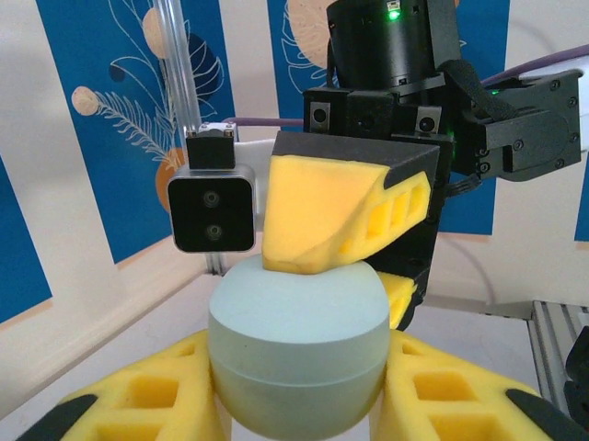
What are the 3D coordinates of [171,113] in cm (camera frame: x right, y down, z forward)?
(-28.4, -24.6, 83.0)

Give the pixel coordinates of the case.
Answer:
(294, 340)

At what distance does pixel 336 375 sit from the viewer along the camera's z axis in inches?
2.49

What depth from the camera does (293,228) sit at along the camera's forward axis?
91 mm

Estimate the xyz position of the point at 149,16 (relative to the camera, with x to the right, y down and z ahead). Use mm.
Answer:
(-306, -430, 754)

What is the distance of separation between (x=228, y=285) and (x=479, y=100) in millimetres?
193

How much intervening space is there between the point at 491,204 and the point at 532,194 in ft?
0.209

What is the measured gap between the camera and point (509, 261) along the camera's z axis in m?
0.664

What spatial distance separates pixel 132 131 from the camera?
0.732 m

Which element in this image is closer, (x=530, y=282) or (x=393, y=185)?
(x=393, y=185)

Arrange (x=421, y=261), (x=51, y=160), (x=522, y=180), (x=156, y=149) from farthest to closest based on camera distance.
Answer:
(x=156, y=149)
(x=51, y=160)
(x=522, y=180)
(x=421, y=261)

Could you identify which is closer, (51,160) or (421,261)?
(421,261)

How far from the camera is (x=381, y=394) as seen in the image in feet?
0.235

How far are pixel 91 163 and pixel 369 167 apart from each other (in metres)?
0.694

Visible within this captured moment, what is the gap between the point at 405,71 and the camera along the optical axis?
0.195 meters

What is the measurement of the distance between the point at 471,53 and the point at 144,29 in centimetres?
63.5

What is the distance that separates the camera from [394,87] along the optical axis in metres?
0.196

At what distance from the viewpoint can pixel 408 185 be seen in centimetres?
10.5
